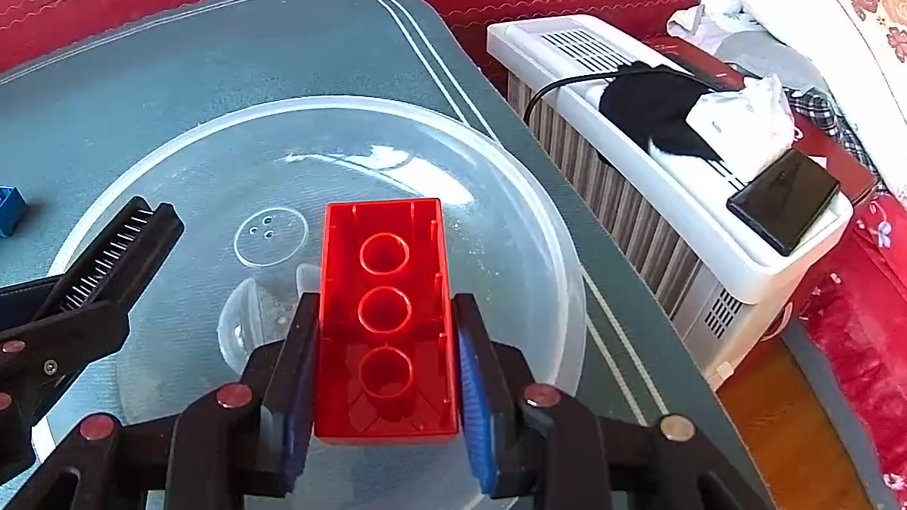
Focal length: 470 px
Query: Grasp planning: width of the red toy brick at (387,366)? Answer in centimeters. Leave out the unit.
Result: 3.2
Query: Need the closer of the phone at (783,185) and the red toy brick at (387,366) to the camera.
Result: red toy brick
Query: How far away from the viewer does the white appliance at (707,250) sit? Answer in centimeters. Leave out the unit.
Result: 32.6
